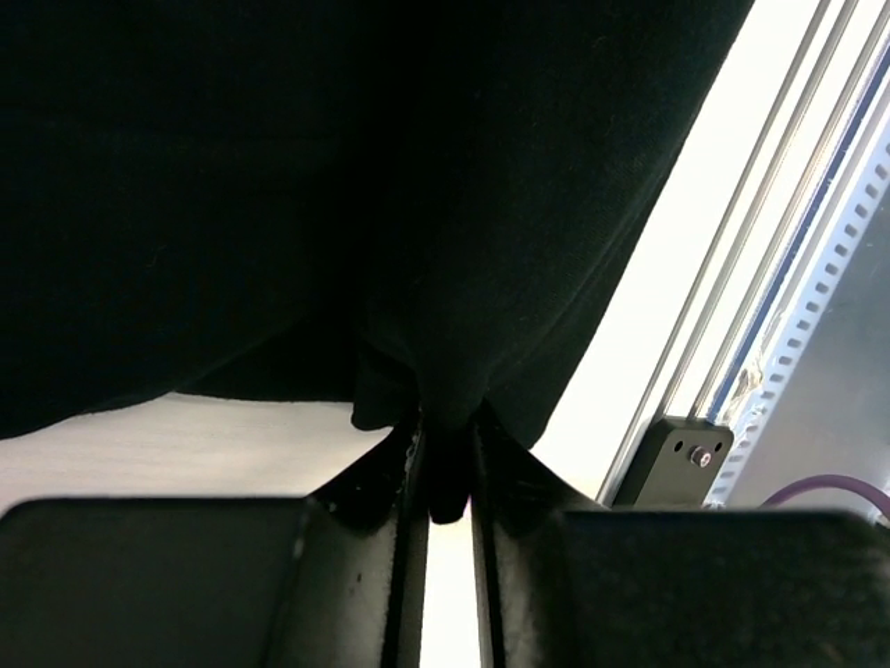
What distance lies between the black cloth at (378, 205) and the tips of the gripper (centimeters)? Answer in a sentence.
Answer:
The gap from the gripper tips to the black cloth is around 5.6 cm.
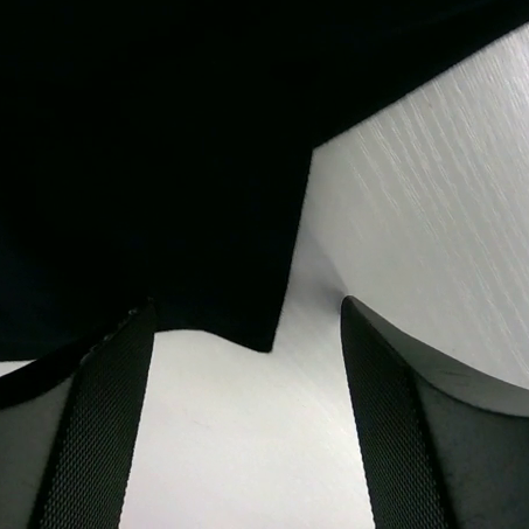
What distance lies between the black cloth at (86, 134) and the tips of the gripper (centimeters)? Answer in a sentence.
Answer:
The gap from the gripper tips to the black cloth is around 7.0 cm.
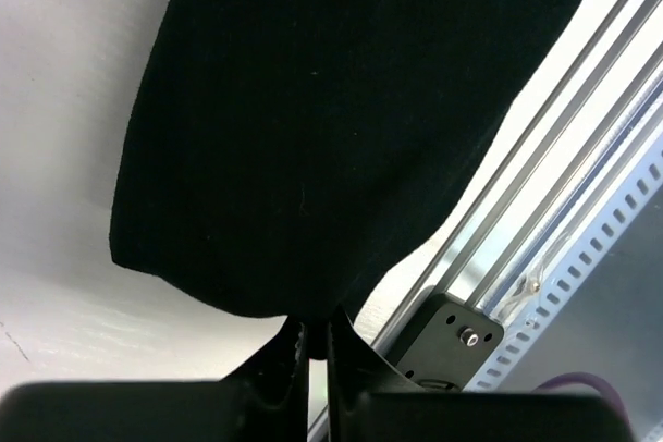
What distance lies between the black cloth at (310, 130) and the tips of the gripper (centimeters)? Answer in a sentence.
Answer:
The gap from the gripper tips to the black cloth is around 6.0 cm.
